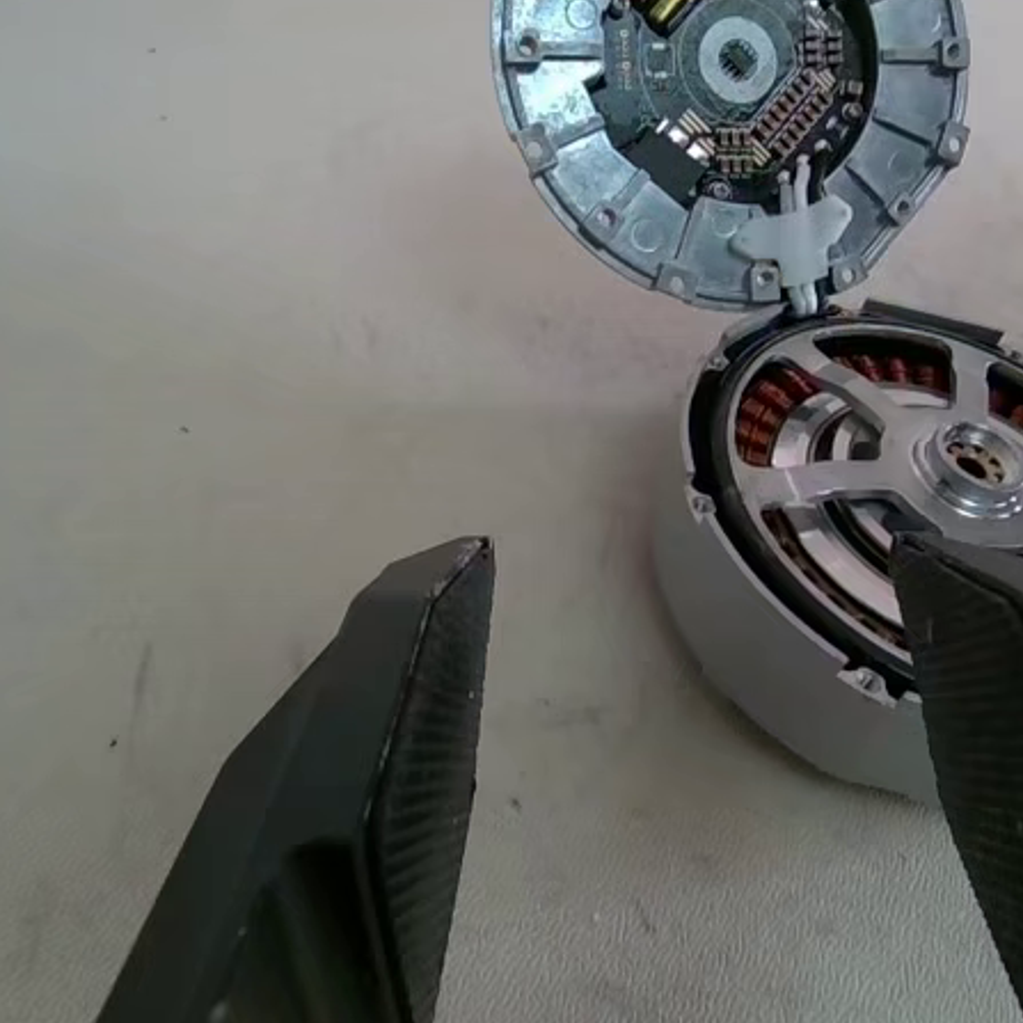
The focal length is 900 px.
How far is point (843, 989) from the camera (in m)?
0.121
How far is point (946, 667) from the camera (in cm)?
9.0
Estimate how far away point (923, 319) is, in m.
0.170
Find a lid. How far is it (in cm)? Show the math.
Pixel: (735, 101)
Edges: (506, 121), (962, 121)
Span in pixels = 962 - 506 = 456 px
Actual span ≈ 8.5 cm
Depth = focal length · actual span / span in pixels = 900 · 8.5 / 456 = 16.8 cm
